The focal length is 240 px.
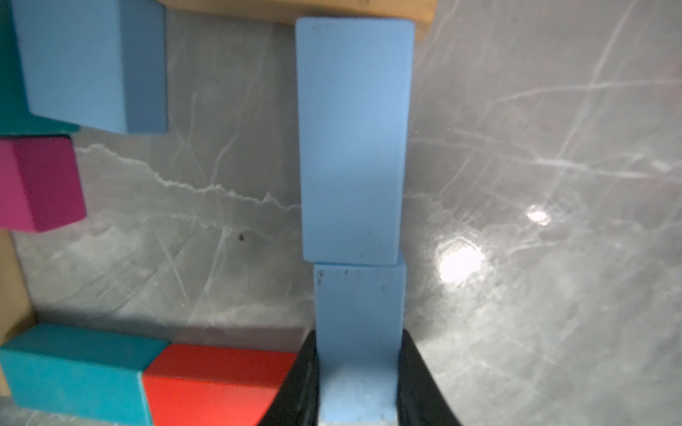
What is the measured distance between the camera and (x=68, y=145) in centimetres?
8.2

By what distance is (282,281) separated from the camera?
0.302 ft

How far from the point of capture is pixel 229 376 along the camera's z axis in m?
0.091

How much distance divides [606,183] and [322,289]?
0.308 ft

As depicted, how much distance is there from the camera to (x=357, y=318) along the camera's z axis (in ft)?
0.251

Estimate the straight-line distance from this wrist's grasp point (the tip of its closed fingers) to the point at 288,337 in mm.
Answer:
29

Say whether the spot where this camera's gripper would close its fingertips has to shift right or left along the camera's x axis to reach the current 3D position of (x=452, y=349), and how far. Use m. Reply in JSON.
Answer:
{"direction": "right", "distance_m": 0.037}

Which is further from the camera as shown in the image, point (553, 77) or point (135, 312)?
point (135, 312)

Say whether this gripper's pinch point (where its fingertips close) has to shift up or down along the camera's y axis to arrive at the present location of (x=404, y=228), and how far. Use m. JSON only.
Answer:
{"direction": "up", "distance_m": 0.045}

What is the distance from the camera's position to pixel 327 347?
0.079 metres

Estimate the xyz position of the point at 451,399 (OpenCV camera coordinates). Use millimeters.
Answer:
(45, 75, 101)

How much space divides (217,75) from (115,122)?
3.0cm

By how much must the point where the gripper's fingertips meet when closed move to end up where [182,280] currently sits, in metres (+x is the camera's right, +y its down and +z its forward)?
(-0.070, -0.025, 0.001)

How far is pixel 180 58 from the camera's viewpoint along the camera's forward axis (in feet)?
0.242

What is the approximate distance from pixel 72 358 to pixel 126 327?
16mm

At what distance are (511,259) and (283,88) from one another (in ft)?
0.305

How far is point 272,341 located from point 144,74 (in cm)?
9.7

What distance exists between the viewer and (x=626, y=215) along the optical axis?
7.7 centimetres

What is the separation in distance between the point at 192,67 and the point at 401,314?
0.320 feet

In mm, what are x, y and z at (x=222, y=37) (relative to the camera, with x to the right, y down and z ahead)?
(-37, -48, 71)

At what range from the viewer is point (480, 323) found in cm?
9.1

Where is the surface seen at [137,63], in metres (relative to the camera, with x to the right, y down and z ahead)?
(-0.058, -0.038, 0.066)

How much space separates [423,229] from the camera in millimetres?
83

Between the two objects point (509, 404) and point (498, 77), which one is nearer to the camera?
point (498, 77)

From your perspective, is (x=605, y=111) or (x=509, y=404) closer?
(x=605, y=111)
